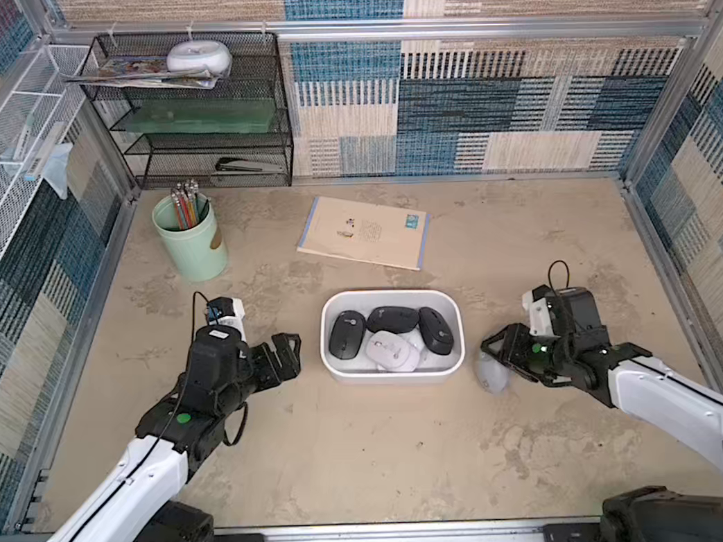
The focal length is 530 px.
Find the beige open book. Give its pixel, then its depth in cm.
(336, 228), 112.9 cm
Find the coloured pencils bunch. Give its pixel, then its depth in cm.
(189, 206), 97.5 cm
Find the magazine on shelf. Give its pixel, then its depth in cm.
(142, 71), 93.4 cm
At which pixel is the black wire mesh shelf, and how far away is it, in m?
(231, 134), 0.950 m
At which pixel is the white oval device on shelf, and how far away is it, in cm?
(214, 57), 89.4 cm
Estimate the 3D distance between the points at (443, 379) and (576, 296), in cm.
29.5
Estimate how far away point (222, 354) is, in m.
0.641
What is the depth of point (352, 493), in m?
0.814
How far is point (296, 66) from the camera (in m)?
1.046
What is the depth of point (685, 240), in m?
1.080
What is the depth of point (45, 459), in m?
0.889
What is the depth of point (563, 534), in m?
0.763
